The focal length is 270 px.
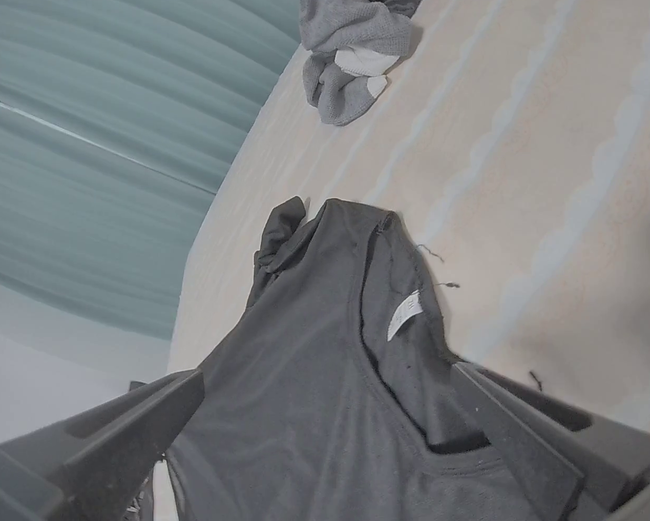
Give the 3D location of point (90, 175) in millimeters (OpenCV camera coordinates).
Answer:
(-1413, -480, 1256)

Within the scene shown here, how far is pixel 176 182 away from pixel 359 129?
5.024 ft

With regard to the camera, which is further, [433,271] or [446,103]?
[446,103]

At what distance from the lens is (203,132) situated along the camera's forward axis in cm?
132.3

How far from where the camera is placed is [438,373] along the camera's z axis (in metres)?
0.139

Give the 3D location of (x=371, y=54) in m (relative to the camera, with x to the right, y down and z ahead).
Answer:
(0.056, -0.237, 0.262)

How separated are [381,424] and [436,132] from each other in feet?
0.701

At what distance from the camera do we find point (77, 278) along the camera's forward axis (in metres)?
1.671

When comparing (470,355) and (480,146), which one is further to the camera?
(480,146)

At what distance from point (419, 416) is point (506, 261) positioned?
97 millimetres

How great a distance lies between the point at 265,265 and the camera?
0.317 m

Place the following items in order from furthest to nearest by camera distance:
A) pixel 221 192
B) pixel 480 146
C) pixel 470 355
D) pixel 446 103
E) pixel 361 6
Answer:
1. pixel 221 192
2. pixel 361 6
3. pixel 446 103
4. pixel 480 146
5. pixel 470 355

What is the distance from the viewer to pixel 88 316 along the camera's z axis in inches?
75.35

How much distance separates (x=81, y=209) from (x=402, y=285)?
6.691 feet

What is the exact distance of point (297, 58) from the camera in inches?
31.28

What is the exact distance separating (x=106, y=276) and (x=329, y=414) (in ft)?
7.498

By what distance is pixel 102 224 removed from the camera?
1.476 m

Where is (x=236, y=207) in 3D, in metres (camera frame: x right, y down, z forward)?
(-0.246, -0.144, 0.718)

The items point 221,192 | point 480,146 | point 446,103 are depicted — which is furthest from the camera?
point 221,192

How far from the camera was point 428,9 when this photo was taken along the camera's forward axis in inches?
9.50

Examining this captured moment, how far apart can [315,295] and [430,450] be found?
0.164m

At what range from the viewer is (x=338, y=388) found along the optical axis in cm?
19.7

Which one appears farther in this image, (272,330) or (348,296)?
(272,330)
